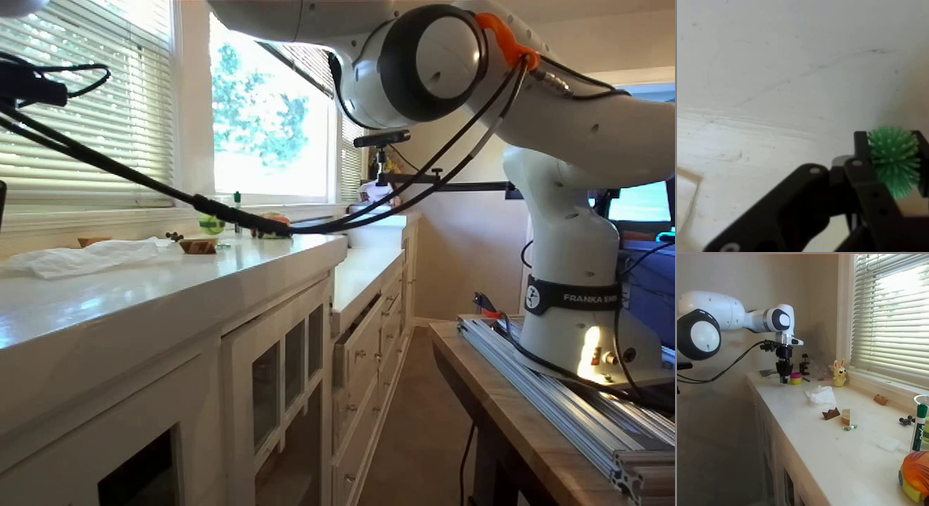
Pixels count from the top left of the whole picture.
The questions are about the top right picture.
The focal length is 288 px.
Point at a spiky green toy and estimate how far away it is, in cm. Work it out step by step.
Pixel: (895, 166)
Edge pixels: (890, 126), (903, 197)
Size in pixels = √((903 − 890)² + (197 − 126)²) = 72 px
Physical size ≈ 3.8 cm
Distance from the camera = focal length × physical size / size in pixels = 288 × 3.8 / 72 = 15.2 cm
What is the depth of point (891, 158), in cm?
14.8
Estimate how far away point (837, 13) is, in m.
0.175
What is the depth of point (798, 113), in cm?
19.1
